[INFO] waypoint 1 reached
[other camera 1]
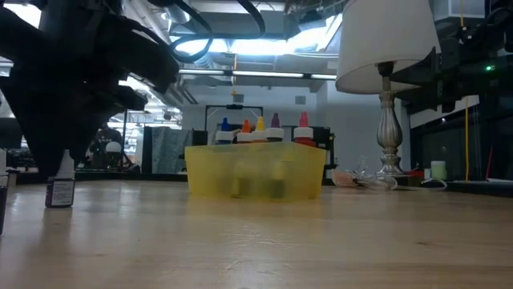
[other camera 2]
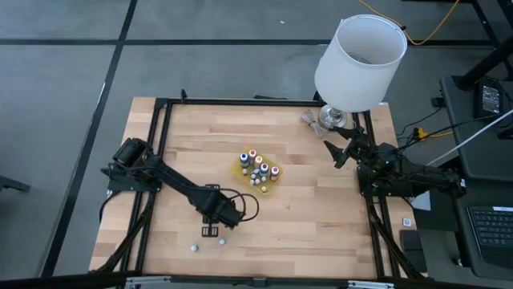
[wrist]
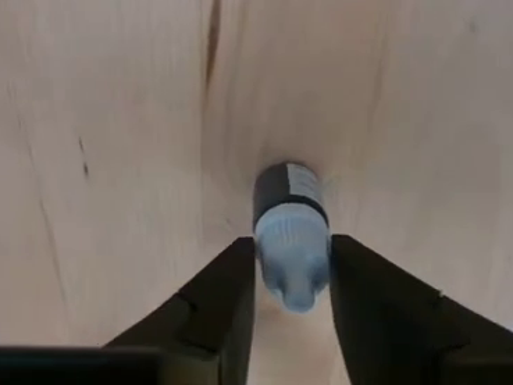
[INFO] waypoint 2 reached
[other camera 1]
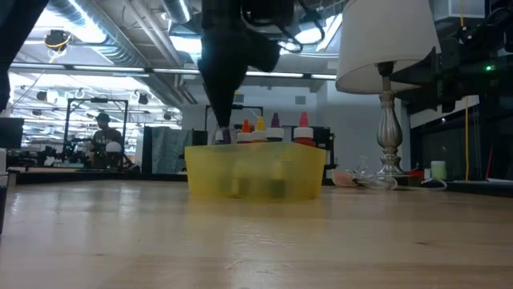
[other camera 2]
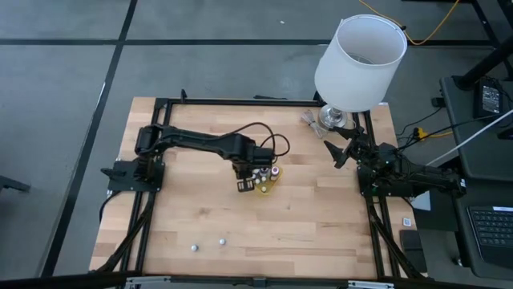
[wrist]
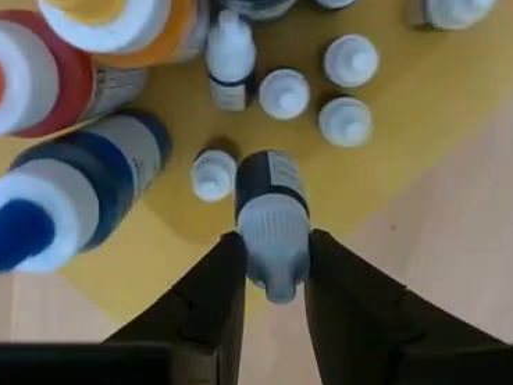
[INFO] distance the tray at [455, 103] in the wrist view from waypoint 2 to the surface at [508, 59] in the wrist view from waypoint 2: 27 millimetres.
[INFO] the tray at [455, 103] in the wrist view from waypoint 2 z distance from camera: 193 millimetres.
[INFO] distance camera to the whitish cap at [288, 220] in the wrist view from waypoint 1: 101 millimetres.
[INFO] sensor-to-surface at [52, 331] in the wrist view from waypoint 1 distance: 157 millimetres.
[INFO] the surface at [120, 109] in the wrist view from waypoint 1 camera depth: 120 millimetres.
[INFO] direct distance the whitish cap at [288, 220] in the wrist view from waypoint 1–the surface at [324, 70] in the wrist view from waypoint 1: 42 millimetres.
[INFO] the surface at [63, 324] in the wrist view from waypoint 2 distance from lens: 230 millimetres.
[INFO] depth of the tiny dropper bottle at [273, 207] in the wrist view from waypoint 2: 99 millimetres.
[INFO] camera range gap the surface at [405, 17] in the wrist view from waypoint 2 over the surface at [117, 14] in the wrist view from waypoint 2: 86 millimetres.
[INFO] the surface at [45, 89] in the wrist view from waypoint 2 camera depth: 109 millimetres.
